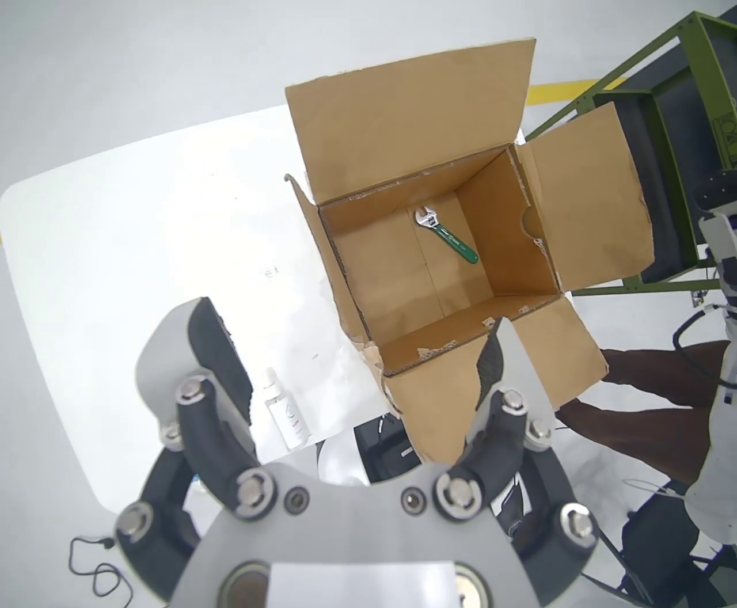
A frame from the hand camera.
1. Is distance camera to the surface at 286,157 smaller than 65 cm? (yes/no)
yes
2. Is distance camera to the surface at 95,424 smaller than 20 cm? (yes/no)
no
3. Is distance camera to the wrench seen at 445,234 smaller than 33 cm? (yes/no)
no
